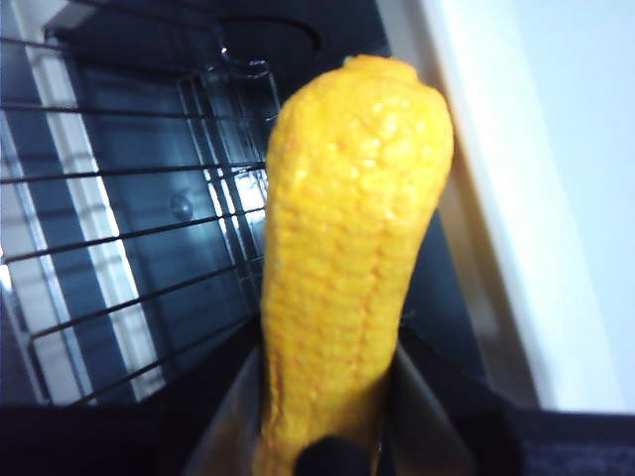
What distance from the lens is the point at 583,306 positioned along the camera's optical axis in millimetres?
140

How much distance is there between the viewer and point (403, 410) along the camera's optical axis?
10.0 cm

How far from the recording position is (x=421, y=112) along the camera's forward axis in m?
0.08

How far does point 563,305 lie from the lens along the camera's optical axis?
12.1 cm

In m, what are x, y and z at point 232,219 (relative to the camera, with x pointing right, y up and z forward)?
(-0.060, 0.011, 0.288)

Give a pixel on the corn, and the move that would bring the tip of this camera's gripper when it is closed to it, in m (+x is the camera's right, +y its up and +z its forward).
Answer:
(347, 269), offset (0.005, 0.019, -0.046)

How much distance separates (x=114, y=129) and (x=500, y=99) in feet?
0.64

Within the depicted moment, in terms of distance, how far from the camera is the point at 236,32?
24.5 centimetres

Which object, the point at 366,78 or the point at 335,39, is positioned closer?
the point at 366,78

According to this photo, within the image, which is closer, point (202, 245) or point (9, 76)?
point (9, 76)

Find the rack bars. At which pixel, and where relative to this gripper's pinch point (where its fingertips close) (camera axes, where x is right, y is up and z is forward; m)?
(112, 238), offset (-0.103, 0.025, 0.084)

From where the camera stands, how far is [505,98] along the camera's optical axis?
0.394ft

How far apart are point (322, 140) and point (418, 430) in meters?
0.06

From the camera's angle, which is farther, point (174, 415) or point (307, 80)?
point (307, 80)

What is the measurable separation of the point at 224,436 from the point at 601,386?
114 millimetres

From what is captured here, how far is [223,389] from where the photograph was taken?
0.09 m

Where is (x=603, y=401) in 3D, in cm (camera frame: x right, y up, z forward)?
(8.4, -5.0, 13.5)

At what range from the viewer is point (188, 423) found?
2.64 inches

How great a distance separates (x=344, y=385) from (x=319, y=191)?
0.04 meters
